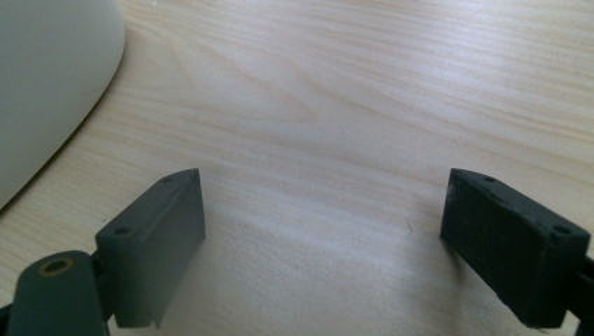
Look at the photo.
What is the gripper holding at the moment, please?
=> Nothing.
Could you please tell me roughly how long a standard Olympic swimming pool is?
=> 50 metres
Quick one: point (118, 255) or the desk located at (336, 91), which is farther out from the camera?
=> the desk located at (336, 91)
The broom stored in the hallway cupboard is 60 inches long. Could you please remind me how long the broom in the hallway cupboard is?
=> 60 inches
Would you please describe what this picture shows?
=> Two dark gripper jaws are spread apart over a light wood-grain surface, with part of a smooth, pale, rounded object at the upper left.
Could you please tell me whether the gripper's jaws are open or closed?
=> The gripper's jaws are open.
